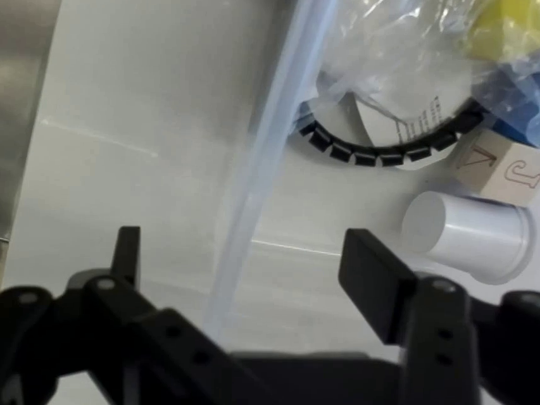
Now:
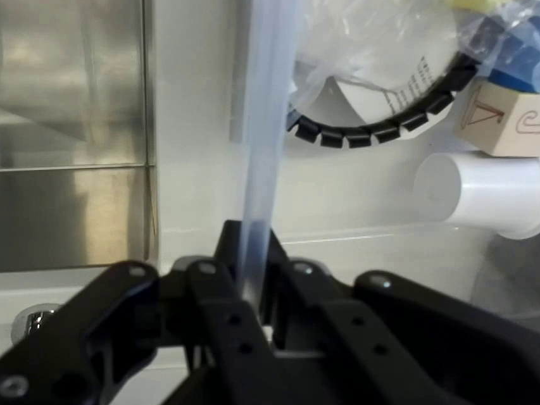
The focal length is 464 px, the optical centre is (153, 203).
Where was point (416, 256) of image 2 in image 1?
out of view
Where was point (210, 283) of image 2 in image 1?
on the gripper
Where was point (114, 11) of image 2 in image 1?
hidden
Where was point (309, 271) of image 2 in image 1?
on the gripper
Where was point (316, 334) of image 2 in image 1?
on the gripper
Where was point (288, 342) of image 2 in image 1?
on the gripper
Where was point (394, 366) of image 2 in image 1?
on the gripper
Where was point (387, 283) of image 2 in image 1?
on the gripper
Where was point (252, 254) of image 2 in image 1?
on the gripper
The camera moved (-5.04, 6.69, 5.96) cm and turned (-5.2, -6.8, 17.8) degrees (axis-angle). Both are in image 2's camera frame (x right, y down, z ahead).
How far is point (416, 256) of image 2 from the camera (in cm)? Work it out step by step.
In image 1: out of view, so can't triangulate
Depth by eye ≈ 31.4 cm
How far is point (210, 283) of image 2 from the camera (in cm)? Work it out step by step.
In image 1: it moves with the camera, so can't triangulate
Depth by eye ≈ 11.9 cm
